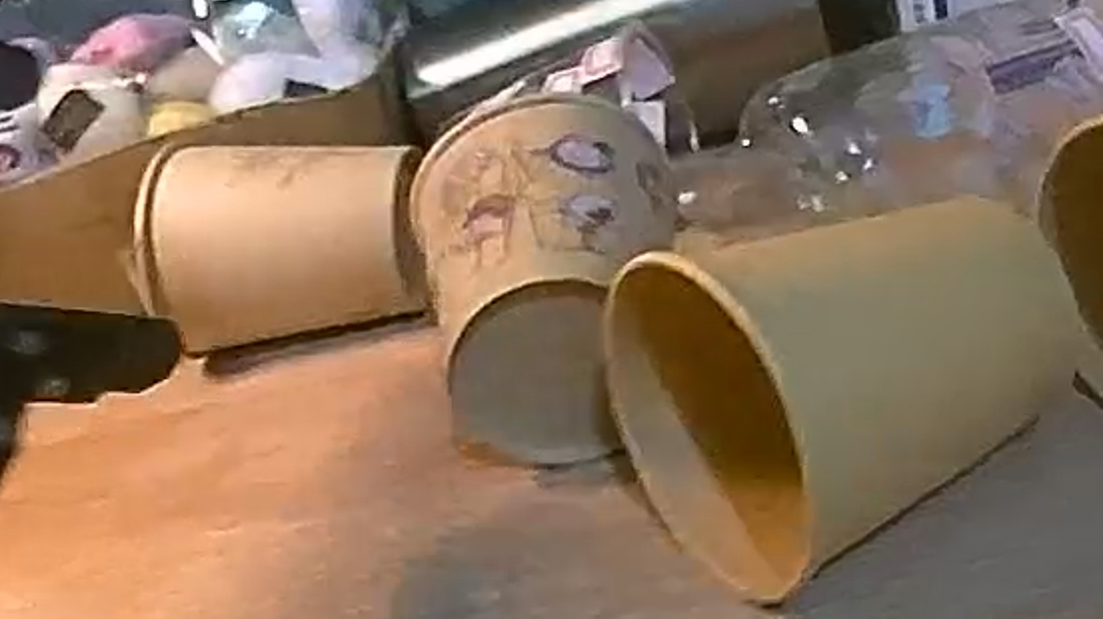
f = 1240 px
Operator: If the image were mistakenly rotated a full 360 degrees, which side of centre would the tan paper cup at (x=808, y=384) land on, left or right?
Robot: Right.
Operator: The tan paper cup would end up on which side, right or left, if the picture were turned through 360°?
Robot: Right.
